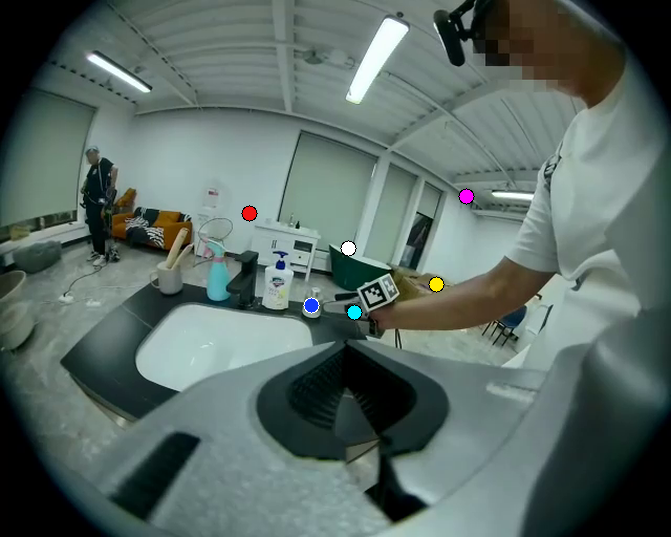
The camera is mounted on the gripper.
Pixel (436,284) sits 2.6 m from the camera.
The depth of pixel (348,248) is 3.3 m.
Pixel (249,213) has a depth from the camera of 2.5 m.
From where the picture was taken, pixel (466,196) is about 3.4 m away.
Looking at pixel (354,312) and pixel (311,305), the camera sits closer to pixel (354,312).
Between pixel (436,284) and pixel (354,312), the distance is 2.8 m.
